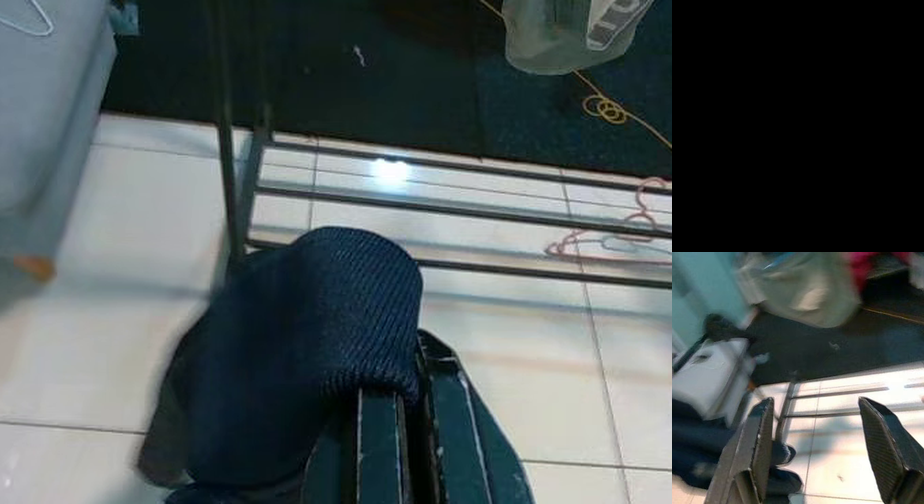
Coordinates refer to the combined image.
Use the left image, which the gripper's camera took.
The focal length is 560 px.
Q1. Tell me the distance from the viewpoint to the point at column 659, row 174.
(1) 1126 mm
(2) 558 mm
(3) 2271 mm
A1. (1) 1126 mm

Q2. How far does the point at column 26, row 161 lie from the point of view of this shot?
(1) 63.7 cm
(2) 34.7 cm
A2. (1) 63.7 cm

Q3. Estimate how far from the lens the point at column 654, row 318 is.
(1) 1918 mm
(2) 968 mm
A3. (2) 968 mm

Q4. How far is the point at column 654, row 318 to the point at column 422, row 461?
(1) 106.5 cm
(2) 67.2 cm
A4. (1) 106.5 cm

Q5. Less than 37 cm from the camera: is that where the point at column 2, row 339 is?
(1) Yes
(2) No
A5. (2) No

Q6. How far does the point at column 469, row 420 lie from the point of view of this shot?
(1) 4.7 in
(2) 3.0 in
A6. (2) 3.0 in

